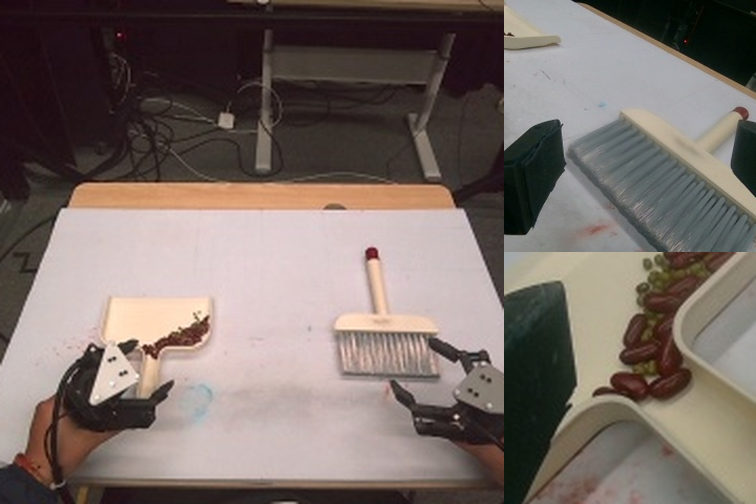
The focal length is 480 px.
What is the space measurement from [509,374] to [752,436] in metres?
0.088

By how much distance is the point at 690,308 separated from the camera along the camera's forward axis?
163 millimetres

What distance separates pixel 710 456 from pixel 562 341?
68 mm

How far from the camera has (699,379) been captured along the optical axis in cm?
16.4

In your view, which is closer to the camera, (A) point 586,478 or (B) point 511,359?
(B) point 511,359

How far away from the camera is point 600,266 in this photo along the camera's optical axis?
0.211m

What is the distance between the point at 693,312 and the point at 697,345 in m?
0.013

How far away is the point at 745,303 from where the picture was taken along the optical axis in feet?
0.567

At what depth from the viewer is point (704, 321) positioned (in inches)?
6.74

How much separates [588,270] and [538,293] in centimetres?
11.2

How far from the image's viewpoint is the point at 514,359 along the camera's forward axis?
0.086 m

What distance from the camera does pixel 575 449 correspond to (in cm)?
17.0

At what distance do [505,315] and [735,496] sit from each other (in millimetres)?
77

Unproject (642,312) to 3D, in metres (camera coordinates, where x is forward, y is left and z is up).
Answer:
(0.189, -0.005, 0.026)

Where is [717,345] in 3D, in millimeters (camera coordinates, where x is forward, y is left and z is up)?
(169, -31, 11)

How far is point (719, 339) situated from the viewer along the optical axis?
17.0 cm

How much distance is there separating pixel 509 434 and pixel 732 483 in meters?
0.081

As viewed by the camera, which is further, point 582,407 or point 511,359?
point 582,407

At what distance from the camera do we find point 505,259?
0.783 ft

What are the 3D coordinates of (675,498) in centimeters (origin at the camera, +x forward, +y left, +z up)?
(14.9, -1.4, -3.7)
